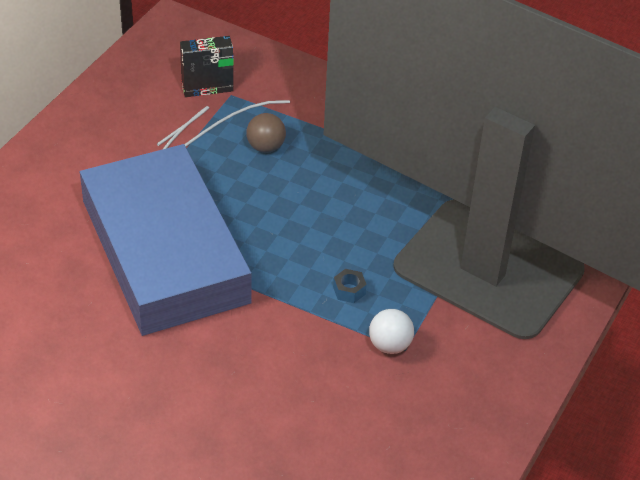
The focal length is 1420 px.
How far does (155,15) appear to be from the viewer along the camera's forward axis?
7.407ft

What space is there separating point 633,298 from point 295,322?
1494 mm

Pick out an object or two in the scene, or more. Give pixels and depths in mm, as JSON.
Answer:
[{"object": "ball", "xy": [266, 133], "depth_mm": 2008}]

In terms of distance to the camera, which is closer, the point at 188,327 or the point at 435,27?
the point at 435,27

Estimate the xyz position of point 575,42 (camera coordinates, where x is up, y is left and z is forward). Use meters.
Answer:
(0.220, -0.285, 1.583)

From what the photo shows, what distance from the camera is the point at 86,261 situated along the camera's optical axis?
1.895 metres

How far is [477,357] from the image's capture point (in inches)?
71.13

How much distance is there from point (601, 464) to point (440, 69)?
1.351 m

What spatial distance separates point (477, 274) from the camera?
1.883 meters

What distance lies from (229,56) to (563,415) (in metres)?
1.218

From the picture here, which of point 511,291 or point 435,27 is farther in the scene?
point 511,291

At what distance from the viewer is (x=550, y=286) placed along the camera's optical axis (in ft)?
6.166

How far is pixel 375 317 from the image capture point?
1.786 metres

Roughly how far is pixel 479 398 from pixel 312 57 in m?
0.683

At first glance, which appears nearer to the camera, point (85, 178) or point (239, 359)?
point (239, 359)

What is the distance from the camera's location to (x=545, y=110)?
167.1 centimetres

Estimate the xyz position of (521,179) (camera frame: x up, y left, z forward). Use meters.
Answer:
(0.075, -0.248, 1.748)

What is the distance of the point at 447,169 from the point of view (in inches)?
72.15
